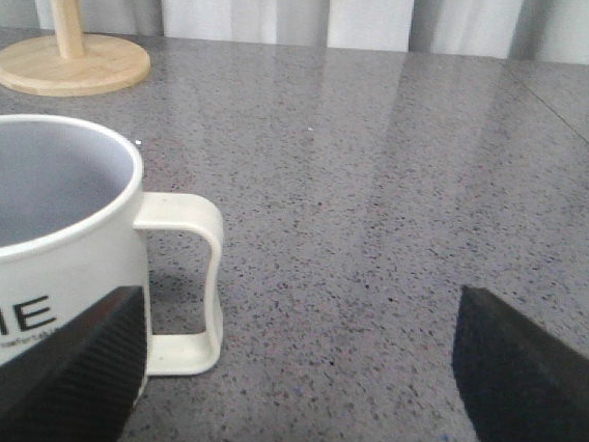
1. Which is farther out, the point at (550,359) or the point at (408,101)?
the point at (408,101)
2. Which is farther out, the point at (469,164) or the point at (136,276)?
the point at (469,164)
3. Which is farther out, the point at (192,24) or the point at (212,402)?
the point at (192,24)
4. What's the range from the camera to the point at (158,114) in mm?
around 411 mm
